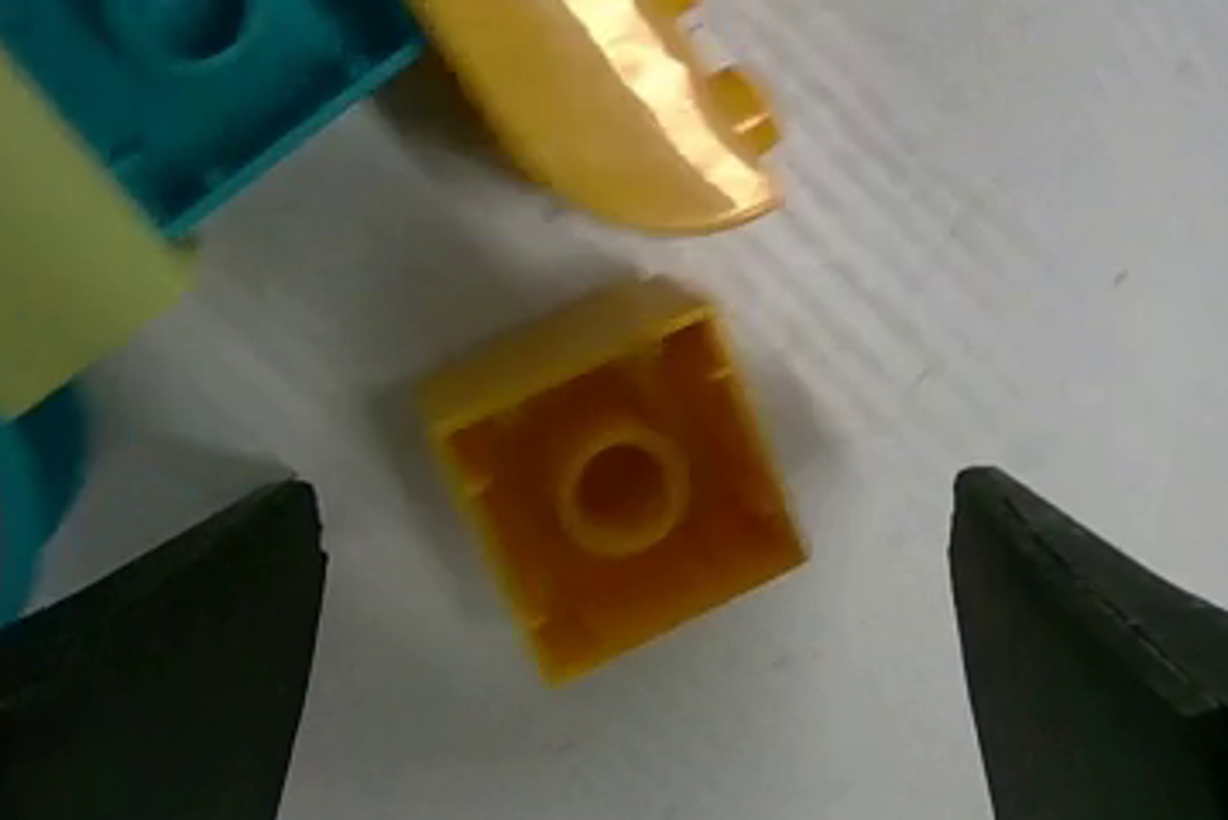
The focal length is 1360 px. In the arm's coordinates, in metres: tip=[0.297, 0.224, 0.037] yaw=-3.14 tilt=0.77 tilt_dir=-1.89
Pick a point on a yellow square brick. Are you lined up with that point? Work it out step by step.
Yellow square brick: at (615, 471)
Where the gripper would land if it went straight down: (635, 504)
Offset right in the image ~ -0.003 m
Offset up in the image ~ 0.004 m
Image right, in the arm's axes = (cos(yaw), sin(yaw)) = (cos(-3.14), sin(-3.14)) = (-1.000, -0.002)
Image up, in the arm's axes = (-sin(yaw), cos(yaw)) = (0.002, -1.000)
Move = offset right * image right + offset up * image up = -0.003 * (-1.000, -0.002) + 0.004 * (0.002, -1.000) = (0.003, -0.004) m
New position = tip + move = (0.297, 0.224) + (0.003, -0.004) = (0.300, 0.220) m
Length of the move = sqrt(0.003**2 + (-0.004)**2) = 0.005 m
Lined up (within 0.02 m)? 0.005 < 0.02, so yes
